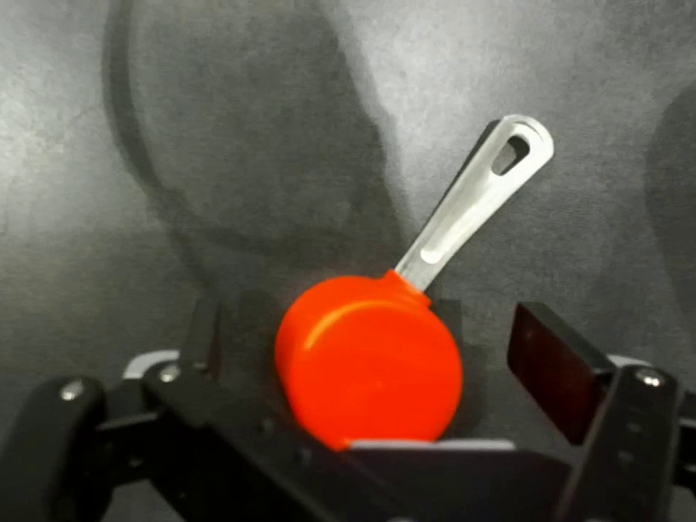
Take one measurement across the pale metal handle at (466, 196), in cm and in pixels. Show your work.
Real span ≈ 6.9 cm
Edges: (395, 271), (539, 122)
Apparent span = √((539 - 395)² + (271 - 122)²) = 207 px
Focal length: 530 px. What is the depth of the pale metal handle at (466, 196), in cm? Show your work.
Depth = focal length × real span / apparent span = 530 × 6.9 / 207 = 17.7 cm
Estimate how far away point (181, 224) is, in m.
0.179
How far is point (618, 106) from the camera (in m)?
0.181
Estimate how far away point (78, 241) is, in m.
0.179
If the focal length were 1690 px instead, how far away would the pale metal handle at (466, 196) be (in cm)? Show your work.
Depth = focal length × real span / apparent span = 1690 × 6.9 / 207 = 56.3 cm
